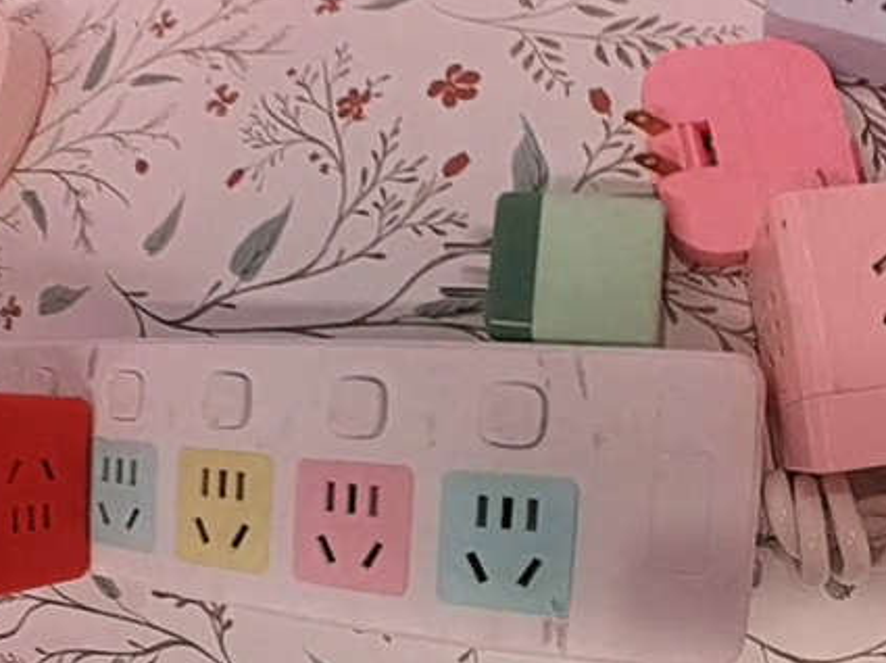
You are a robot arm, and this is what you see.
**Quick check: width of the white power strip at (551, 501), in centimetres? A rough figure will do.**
7 cm

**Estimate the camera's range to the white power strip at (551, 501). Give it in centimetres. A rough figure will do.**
17 cm

